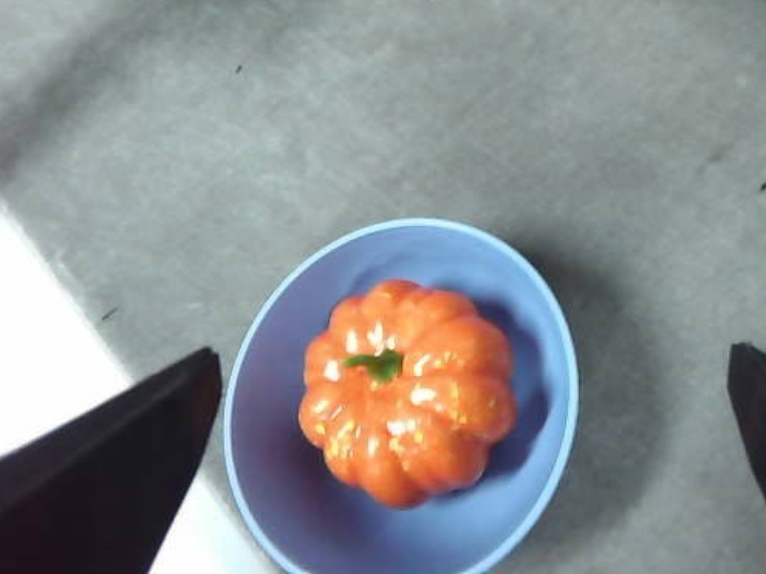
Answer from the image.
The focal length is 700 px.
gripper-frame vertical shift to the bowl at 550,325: 6.9 centimeters down
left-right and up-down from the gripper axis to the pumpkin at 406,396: 2.4 centimeters left, 8.2 centimeters down
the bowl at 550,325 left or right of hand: right
